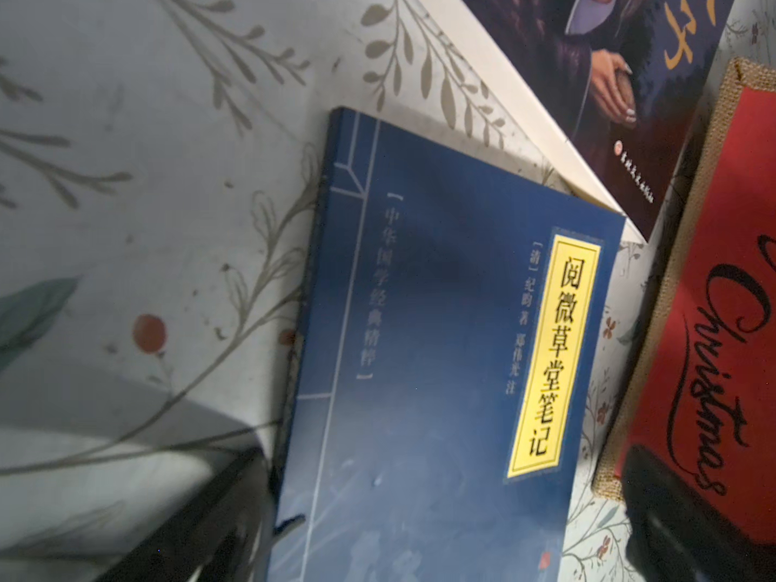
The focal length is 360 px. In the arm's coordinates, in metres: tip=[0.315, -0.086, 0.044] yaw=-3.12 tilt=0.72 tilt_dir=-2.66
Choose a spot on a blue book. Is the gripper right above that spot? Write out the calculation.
Blue book: at (458, 276)
Spot straight below the gripper: (410, 433)
Error right in the picture ≈ 0.017 m
Error up in the picture ≈ 0.042 m
Picture right, in the arm's axes = (cos(yaw), sin(yaw)) = (cos(-3.12), sin(-3.12)) = (-1.000, -0.022)
Picture up, in the arm's axes = (-sin(yaw), cos(yaw)) = (0.022, -1.000)
Move = error right × picture right + error up × picture up = 0.017 × (-1.000, -0.022) + 0.042 × (0.022, -1.000) = (-0.016, -0.042) m
Target = tip + move = (0.315, -0.086) + (-0.016, -0.042) = (0.299, -0.128) m
Length of the move = √((-0.016)² + (-0.042)²) = 0.045 m
Lined up (within 0.02 m)? 0.045 ≥ 0.02, so no
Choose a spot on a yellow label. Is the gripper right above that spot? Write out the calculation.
Yellow label: at (573, 254)
Spot straight below the gripper: (410, 433)
Error right in the picture ≈ 0.071 m
Error up in the picture ≈ 0.043 m
Picture right, in the arm's axes = (cos(yaw), sin(yaw)) = (cos(-3.12), sin(-3.12)) = (-1.000, -0.022)
Picture up, in the arm's axes = (-sin(yaw), cos(yaw)) = (0.022, -1.000)
Move = error right × picture right + error up × picture up = 0.071 × (-1.000, -0.022) + 0.043 × (0.022, -1.000) = (-0.070, -0.045) m
Target = tip + move = (0.315, -0.086) + (-0.070, -0.045) = (0.245, -0.131) m
Length of the move = √((-0.070)² + (-0.045)²) = 0.083 m
Lined up (within 0.02 m)? 0.083 ≥ 0.02, so no
